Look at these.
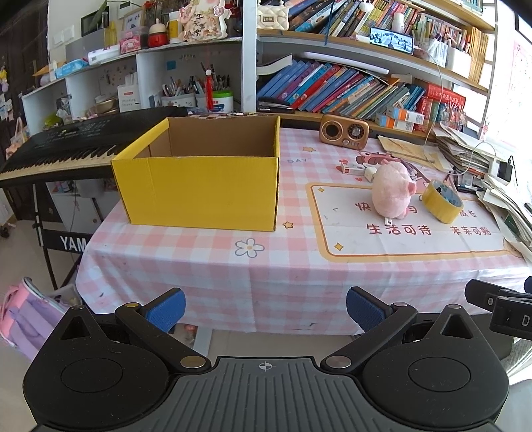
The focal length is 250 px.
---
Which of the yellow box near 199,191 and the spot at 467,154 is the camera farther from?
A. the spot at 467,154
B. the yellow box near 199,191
A.
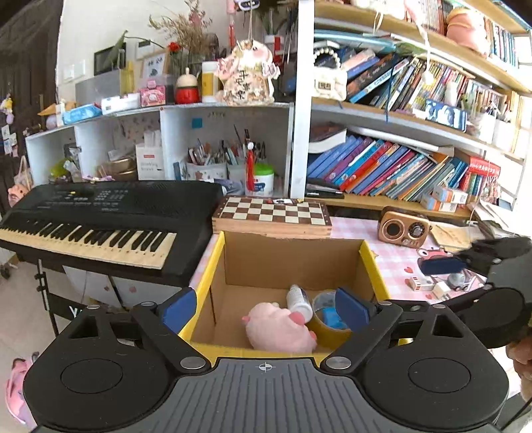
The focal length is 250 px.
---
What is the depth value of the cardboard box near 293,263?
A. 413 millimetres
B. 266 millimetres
A.
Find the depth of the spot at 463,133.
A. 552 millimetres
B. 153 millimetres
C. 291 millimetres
A.
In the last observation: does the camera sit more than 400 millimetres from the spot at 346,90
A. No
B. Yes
B.
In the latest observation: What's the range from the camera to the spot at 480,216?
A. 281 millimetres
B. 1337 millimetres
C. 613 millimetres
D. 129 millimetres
C.
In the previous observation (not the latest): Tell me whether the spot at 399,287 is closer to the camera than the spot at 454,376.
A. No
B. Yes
A.
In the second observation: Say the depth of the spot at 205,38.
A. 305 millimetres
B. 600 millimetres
B.
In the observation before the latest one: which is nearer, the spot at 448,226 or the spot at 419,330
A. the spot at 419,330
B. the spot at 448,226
A.
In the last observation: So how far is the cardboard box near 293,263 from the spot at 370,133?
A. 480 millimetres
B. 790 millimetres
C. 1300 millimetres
A.
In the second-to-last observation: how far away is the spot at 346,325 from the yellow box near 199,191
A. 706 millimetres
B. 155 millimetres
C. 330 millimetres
C.
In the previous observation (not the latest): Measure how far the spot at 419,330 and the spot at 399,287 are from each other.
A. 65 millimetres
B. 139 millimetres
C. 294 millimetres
C.
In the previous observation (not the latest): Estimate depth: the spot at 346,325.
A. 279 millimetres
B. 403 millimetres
B.
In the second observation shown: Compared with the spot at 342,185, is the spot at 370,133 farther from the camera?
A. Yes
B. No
B.
